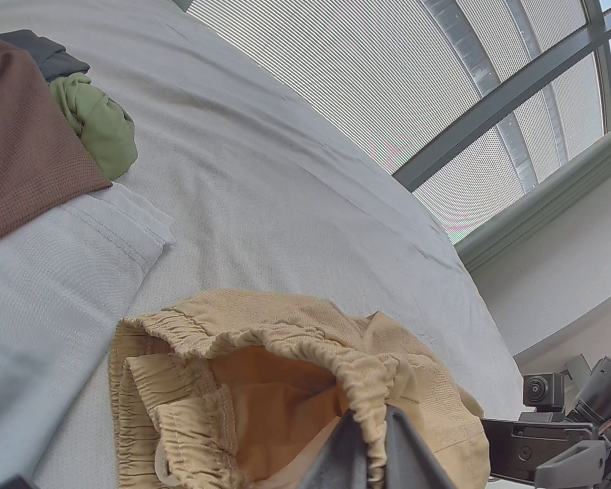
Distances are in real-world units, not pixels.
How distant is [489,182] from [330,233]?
1.536 metres

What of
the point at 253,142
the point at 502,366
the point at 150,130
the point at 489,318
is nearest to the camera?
the point at 150,130

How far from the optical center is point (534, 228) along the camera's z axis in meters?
1.483

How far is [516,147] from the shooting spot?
1210 mm

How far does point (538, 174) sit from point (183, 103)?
204.1cm

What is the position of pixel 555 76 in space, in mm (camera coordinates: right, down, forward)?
(1265, -992, 855)

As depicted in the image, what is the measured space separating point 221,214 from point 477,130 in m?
1.431

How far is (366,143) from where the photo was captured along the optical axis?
4.340 feet

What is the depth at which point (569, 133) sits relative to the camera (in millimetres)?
1096

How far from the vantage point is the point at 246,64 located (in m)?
0.756

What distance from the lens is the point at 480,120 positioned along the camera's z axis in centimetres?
112.0

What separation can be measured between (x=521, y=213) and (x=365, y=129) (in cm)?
123.5

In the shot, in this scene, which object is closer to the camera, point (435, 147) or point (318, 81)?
point (318, 81)

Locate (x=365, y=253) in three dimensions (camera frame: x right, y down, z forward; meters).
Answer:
(0.108, 0.016, 0.460)

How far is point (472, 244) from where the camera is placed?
158.7cm

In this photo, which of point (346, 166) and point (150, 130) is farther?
point (346, 166)

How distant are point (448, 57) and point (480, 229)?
3.817 feet

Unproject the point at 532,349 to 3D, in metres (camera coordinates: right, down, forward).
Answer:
(1.698, 0.786, 1.367)

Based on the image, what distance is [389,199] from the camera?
0.867 m

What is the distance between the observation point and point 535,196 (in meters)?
1.322

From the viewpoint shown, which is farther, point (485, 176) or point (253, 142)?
point (485, 176)

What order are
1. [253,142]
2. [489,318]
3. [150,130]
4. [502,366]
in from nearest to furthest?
[150,130]
[253,142]
[502,366]
[489,318]

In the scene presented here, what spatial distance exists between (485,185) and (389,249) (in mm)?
1348
